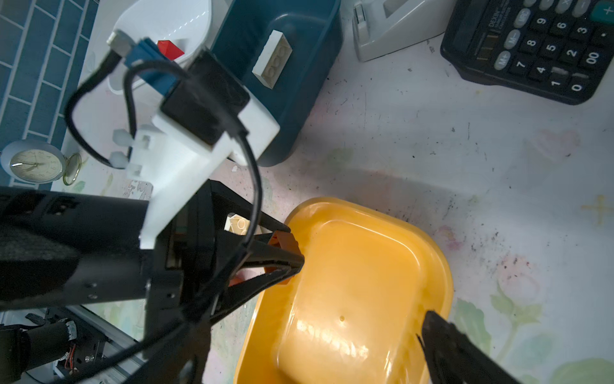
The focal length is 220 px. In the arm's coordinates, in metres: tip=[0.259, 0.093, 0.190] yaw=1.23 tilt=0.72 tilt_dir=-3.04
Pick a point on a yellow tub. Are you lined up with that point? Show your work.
Yellow tub: at (335, 325)
Going straight down, the gripper lands at: (361, 272)
Offset right in the picture ≈ -0.033 m
Offset up in the picture ≈ -0.059 m
Picture right, in the arm's axes = (cos(yaw), sin(yaw)) = (cos(1.23), sin(1.23)) = (0.334, 0.942)
Picture up, in the arm's axes = (-sin(yaw), cos(yaw)) = (-0.942, 0.334)
Move = offset right * picture right + offset up * picture up = -0.033 * (0.334, 0.942) + (-0.059) * (-0.942, 0.334) = (0.045, -0.051) m
Goal = tip + move = (0.259, 0.093) + (0.045, -0.051) = (0.304, 0.042) m
Distance to move = sqrt(0.045^2 + (-0.051)^2) = 0.068 m
Lined up (within 0.02 m)? 0.068 >= 0.02, so no
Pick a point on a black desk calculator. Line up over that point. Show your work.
Black desk calculator: at (538, 47)
Going straight down, the gripper lands at: (361, 272)
Offset right in the picture ≈ 0.180 m
Offset up in the picture ≈ 0.207 m
Picture right, in the arm's axes = (cos(yaw), sin(yaw)) = (cos(1.23), sin(1.23)) = (0.334, 0.942)
Picture up, in the arm's axes = (-sin(yaw), cos(yaw)) = (-0.942, 0.334)
Move = offset right * picture right + offset up * picture up = 0.180 * (0.334, 0.942) + 0.207 * (-0.942, 0.334) = (-0.135, 0.239) m
Goal = tip + move = (0.259, 0.093) + (-0.135, 0.239) = (0.124, 0.332) m
Distance to move = sqrt((-0.135)^2 + 0.239^2) = 0.274 m
Lined up before moving (within 0.02 m)? 0.274 >= 0.02, so no
